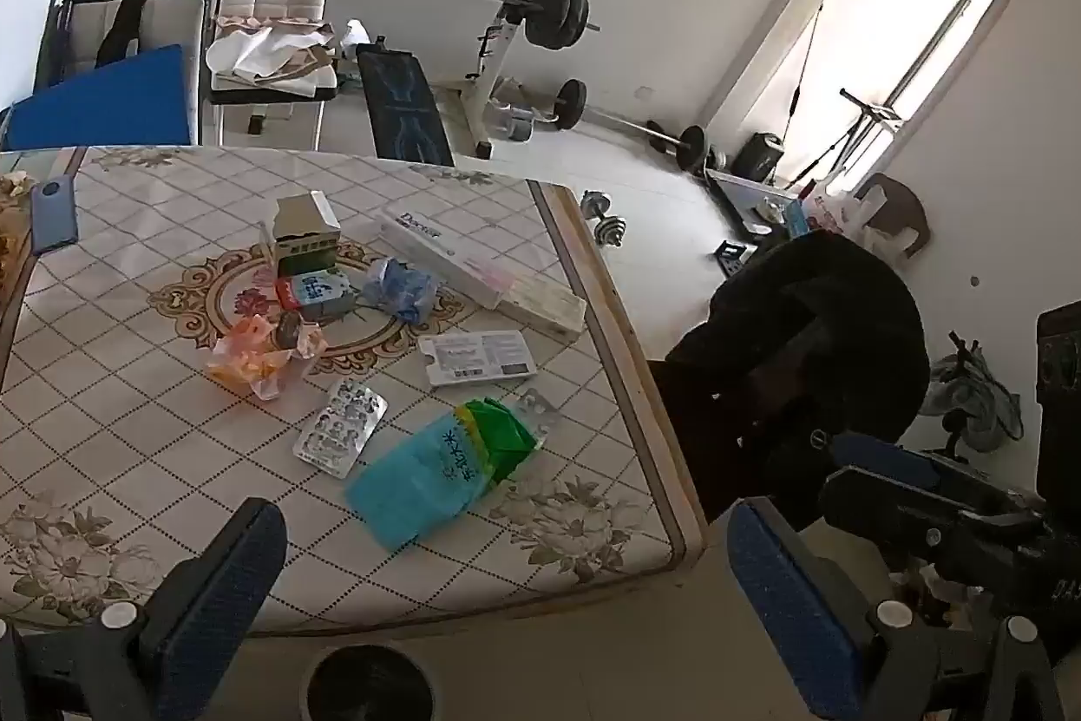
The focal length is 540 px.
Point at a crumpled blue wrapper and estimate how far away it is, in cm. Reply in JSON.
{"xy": [397, 285], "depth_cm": 62.9}
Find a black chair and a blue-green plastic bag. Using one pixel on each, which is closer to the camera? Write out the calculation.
Black chair: pixel (796, 381), depth ≈ 110.0 cm
Blue-green plastic bag: pixel (432, 468), depth ≈ 48.9 cm
Depths: 48.9 < 110.0
Answer: blue-green plastic bag
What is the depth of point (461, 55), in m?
2.270
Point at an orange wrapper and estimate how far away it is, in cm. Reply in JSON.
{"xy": [258, 355], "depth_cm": 49.2}
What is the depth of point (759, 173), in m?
2.924
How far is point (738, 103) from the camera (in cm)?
258.7
